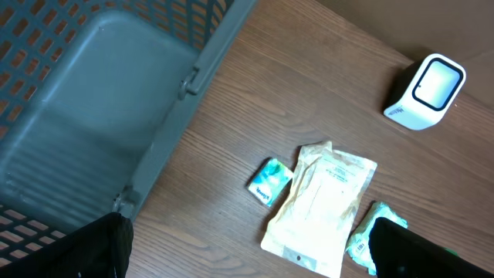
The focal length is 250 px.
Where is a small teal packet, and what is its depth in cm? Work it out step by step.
Location: (273, 177)
Endpoints: (257, 197), (282, 164)
Span in pixels = sqrt((282 - 257)**2 + (197 - 164)**2) = 41 px
Real span ~ 7.3 cm
Depth = focal length * real span / span in pixels = 250 * 7.3 / 41 = 44.5 cm
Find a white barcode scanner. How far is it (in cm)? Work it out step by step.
Location: (429, 83)
Endpoints: (400, 76), (448, 106)
Span in pixels = sqrt((448 - 400)**2 + (106 - 76)**2) = 57 px
Real span ~ 10.4 cm
Depth = focal length * real span / span in pixels = 250 * 10.4 / 57 = 45.6 cm
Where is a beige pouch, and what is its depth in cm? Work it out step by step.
Location: (309, 227)
Endpoints: (289, 194), (353, 218)
Span in pixels = sqrt((353 - 289)**2 + (218 - 194)**2) = 68 px
Real span ~ 12.5 cm
Depth = focal length * real span / span in pixels = 250 * 12.5 / 68 = 46.0 cm
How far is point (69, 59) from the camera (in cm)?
40.7
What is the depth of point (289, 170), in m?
0.447
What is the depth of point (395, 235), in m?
0.080
